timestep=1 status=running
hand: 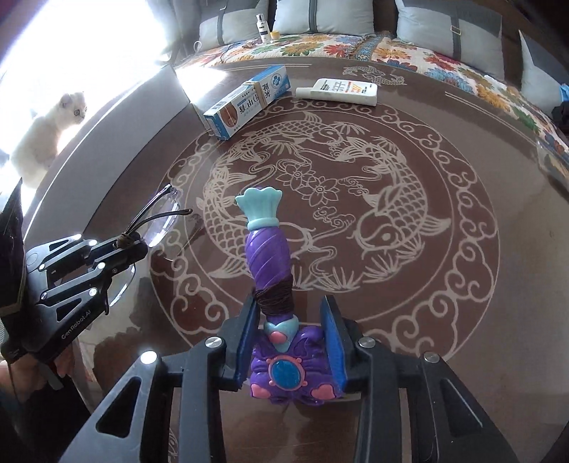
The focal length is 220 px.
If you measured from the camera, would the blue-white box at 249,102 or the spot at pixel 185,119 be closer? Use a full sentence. Between the blue-white box at 249,102 and the spot at pixel 185,119, the one more in the foreground is the blue-white box at 249,102.
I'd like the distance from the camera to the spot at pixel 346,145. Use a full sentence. The range from the camera to the spot at pixel 346,145 is 198 mm.
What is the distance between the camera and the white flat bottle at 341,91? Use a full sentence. In camera coordinates, the white flat bottle at 341,91 has a depth of 225 mm.
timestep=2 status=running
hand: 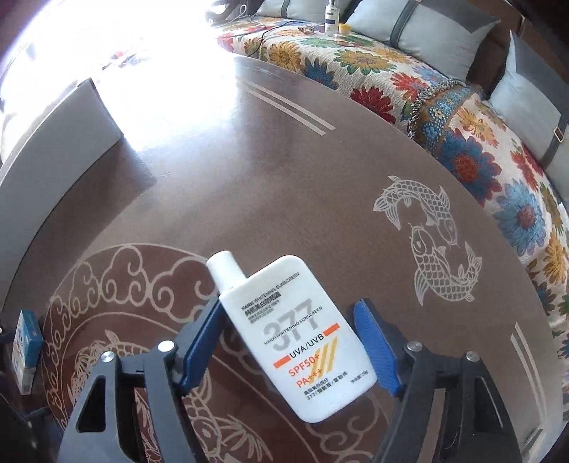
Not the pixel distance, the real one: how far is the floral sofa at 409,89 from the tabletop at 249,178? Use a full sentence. Measured point to point, the floral sofa at 409,89 and the tabletop at 249,178 are 464 mm apart.
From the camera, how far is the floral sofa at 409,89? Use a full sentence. The estimated depth of the floral sofa at 409,89 from the camera is 343 mm.
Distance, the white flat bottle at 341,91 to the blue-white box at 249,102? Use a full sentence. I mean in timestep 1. The vector from the white flat bottle at 341,91 to the blue-white box at 249,102 has a length of 119 mm.
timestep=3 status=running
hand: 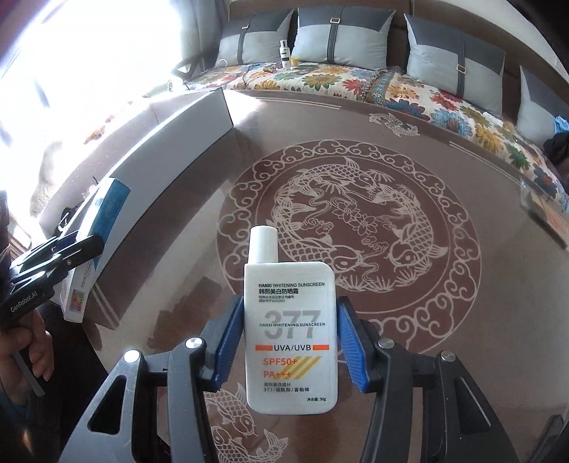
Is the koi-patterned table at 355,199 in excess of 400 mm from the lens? no
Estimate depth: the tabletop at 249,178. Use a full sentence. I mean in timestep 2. The z-distance from the camera to the tabletop at 249,178 is 154 mm.
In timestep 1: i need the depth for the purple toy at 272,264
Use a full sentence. The camera is separated from the purple toy at 272,264 by 103 mm.
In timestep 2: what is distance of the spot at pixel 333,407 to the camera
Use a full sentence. The depth at the spot at pixel 333,407 is 83 mm.
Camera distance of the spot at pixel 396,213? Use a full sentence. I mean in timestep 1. Looking through the camera, the spot at pixel 396,213 is about 157 mm away.
